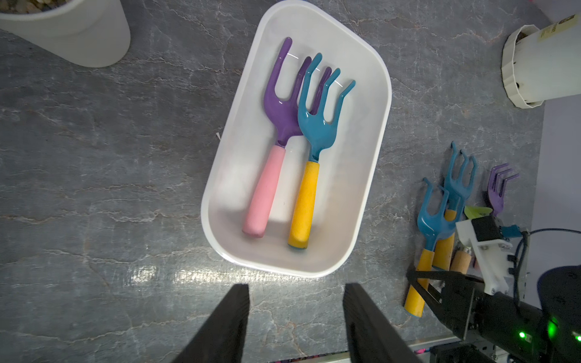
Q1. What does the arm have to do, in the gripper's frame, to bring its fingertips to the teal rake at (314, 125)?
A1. right: 0.027 metres, up: 0.029 metres and forward: 0.191 metres

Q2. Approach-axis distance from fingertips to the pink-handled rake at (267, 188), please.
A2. 0.143 metres

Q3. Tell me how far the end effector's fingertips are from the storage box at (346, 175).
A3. 0.188 metres

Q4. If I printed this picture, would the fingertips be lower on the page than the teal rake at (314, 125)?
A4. yes

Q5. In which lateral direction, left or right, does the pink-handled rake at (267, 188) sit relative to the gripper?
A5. left

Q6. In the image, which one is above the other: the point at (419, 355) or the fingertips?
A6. the fingertips

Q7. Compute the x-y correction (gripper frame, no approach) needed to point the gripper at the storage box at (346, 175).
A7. right: 0.068 metres and down: 0.027 metres

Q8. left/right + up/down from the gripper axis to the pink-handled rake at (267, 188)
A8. left: 0.029 metres and down: 0.027 metres

